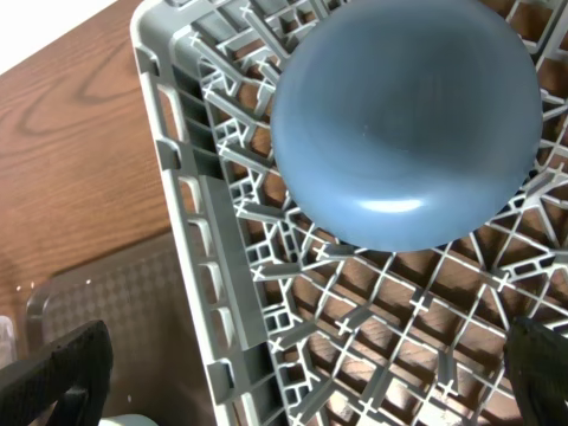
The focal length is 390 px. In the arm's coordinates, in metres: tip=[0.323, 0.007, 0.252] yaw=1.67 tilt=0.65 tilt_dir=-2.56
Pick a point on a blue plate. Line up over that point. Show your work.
Blue plate: pixel (402, 118)
Where the gripper would land: (410, 291)
Gap right in the image ≈ 0.008 m (as if seen from straight overhead; perspective puts the point's pixel left of the landing spot)
Gap up in the image ≈ 0.114 m
Image right, in the arm's axes = (cos(yaw), sin(yaw)) = (cos(1.67), sin(1.67)) = (-0.099, 0.995)
Image up, in the arm's axes = (-sin(yaw), cos(yaw)) = (-0.995, -0.099)
Move = gap right * image right + gap up * image up = 0.008 * (-0.099, 0.995) + 0.114 * (-0.995, -0.099) = (-0.114, -0.003) m
Target = tip + move = (0.323, 0.007) + (-0.114, -0.003) = (0.209, 0.004) m
Length of the move = sqrt((-0.114)^2 + (-0.003)^2) = 0.114 m
Lined up before moving (within 0.02 m)? 0.114 >= 0.02, so no
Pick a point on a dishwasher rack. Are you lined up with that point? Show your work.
Dishwasher rack: pixel (192, 237)
Where the gripper would land: (410, 291)
Gap right in the image ≈ -0.172 m
Gap up in the image ≈ 0.043 m
Image right, in the arm's axes = (cos(yaw), sin(yaw)) = (cos(1.67), sin(1.67)) = (-0.099, 0.995)
Image up, in the arm's axes = (-sin(yaw), cos(yaw)) = (-0.995, -0.099)
Move = gap right * image right + gap up * image up = -0.172 * (-0.099, 0.995) + 0.043 * (-0.995, -0.099) = (-0.026, -0.175) m
Target = tip + move = (0.323, 0.007) + (-0.026, -0.175) = (0.297, -0.168) m
Length of the move = sqrt((-0.026)^2 + (-0.175)^2) = 0.177 m
Lined up (within 0.02 m)? 0.177 >= 0.02, so no
